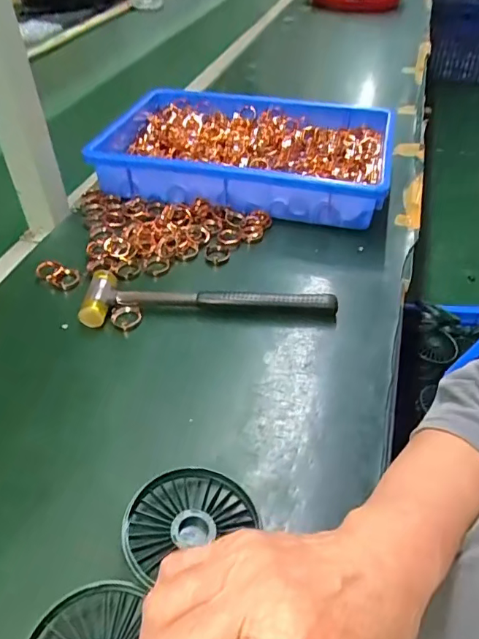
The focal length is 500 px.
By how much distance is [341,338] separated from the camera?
1.519 ft

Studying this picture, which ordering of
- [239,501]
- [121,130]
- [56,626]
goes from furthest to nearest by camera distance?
[121,130] > [239,501] > [56,626]

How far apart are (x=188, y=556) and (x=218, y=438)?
169mm

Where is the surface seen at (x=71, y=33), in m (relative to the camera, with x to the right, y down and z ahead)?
(-0.380, -0.645, 1.123)

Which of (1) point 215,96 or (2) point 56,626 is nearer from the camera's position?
(2) point 56,626

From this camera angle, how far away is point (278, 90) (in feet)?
6.09

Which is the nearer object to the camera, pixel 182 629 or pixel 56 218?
pixel 182 629

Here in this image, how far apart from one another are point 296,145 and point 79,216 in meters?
0.31

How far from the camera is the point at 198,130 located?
2.253ft

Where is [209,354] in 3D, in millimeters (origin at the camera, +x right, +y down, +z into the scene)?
(-26, 31, 446)

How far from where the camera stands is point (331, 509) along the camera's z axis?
0.35 metres

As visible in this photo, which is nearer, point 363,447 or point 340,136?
point 363,447

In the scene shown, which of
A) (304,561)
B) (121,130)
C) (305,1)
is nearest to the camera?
(304,561)

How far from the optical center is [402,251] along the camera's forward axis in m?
0.56

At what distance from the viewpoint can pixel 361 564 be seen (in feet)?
0.69

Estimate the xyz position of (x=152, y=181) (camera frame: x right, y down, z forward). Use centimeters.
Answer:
(-10.4, -16.5, 59.8)

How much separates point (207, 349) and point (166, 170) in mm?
244

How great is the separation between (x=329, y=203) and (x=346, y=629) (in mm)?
459

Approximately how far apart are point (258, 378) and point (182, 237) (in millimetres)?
209

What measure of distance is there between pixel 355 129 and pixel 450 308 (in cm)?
43.9

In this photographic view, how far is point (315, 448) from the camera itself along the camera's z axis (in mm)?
377

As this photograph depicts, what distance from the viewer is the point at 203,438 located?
0.38 m

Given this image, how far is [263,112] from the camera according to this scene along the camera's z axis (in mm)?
704
